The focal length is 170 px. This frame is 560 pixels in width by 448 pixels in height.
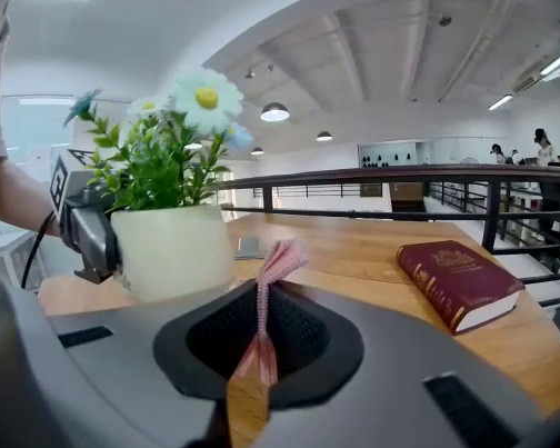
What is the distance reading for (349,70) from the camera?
9.233 ft

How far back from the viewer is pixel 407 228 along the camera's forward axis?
0.550 m

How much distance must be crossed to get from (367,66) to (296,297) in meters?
4.741

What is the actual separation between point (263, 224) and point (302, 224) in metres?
0.172

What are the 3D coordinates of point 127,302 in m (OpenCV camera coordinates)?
(-0.284, 0.162, 0.239)

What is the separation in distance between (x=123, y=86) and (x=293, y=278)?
303.4 centimetres

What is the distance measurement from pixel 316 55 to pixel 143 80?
316.6 cm

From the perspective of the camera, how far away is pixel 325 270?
1.207ft

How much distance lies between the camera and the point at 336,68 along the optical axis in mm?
2765

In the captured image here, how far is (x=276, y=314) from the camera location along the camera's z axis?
99 millimetres

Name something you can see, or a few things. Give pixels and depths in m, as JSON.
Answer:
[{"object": "pink cloth", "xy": [262, 304], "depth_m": 0.104}]

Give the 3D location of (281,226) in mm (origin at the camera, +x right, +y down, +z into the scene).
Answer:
(7, 10, 707)

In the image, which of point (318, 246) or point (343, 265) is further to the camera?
point (318, 246)

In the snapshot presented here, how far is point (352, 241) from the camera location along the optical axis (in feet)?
1.646

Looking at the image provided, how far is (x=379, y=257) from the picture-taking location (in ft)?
1.286

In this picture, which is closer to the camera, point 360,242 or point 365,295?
point 365,295

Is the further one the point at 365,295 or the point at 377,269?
the point at 377,269

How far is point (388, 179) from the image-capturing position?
695 millimetres
